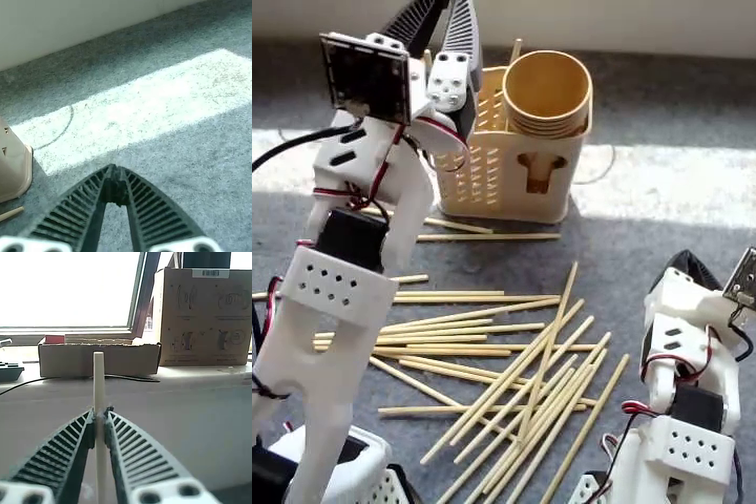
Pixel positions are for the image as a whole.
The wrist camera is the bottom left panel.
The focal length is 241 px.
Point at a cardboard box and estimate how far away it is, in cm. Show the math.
Pixel: (206, 314)
Edges: (204, 365), (206, 268)
Apparent size = √((206 − 204)² + (365 − 268)²) = 97 px
True size ≈ 18.1 cm
Distance from the camera = focal length × true size / apparent size = 241 × 18.1 / 97 = 45.0 cm
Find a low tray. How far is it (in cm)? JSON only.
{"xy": [67, 361], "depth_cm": 35.8}
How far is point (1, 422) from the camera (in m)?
0.36
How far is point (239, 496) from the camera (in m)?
0.51
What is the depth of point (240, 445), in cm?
50.4
